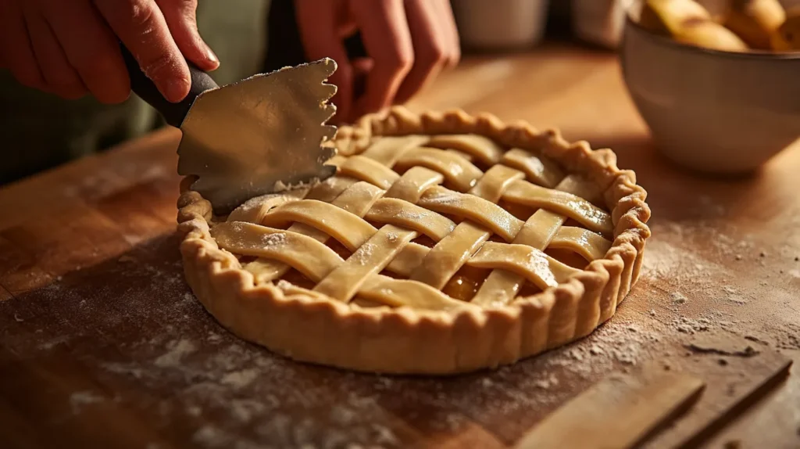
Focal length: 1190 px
Q1. Give me the range from the camera to the dough cutter. Reply in plain English.
A1. The dough cutter is at a depth of 62.9 cm.

